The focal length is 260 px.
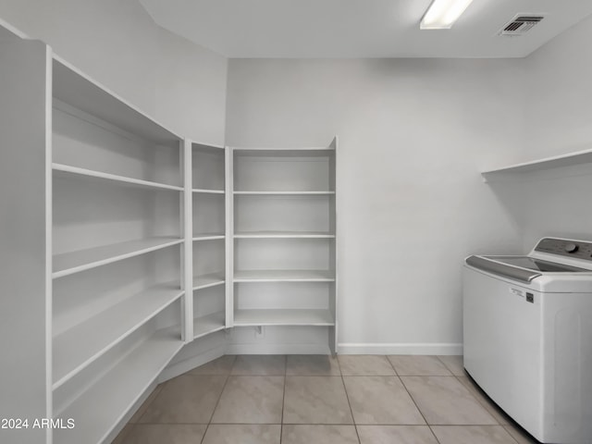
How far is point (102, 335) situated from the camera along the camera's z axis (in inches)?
50.1

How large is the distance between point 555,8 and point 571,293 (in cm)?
193

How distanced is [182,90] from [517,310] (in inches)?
114

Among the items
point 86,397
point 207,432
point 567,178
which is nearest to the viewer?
point 86,397

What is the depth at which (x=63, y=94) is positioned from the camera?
3.84ft

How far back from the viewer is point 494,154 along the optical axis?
2.46 metres

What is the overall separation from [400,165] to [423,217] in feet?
1.77

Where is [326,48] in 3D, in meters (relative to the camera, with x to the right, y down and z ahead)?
(0.26, -1.51, 2.29)

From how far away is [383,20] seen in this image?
1.97 metres

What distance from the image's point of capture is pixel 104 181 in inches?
54.3

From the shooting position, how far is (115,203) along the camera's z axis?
1.63 metres

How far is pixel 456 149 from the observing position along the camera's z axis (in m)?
2.47

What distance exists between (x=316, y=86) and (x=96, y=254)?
219 centimetres

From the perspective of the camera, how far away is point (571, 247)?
1830 mm

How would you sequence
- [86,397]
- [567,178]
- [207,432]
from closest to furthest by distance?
[86,397] < [207,432] < [567,178]

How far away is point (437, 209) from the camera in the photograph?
8.14 feet

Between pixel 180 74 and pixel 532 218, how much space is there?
131 inches

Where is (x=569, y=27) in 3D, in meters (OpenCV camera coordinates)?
(2.10, -1.50, 2.02)

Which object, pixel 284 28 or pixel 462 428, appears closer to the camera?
pixel 462 428

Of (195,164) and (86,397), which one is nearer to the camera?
(86,397)

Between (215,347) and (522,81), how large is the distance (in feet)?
12.3

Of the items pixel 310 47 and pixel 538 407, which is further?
pixel 310 47

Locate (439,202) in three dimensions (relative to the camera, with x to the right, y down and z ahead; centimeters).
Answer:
(136, -19, 248)
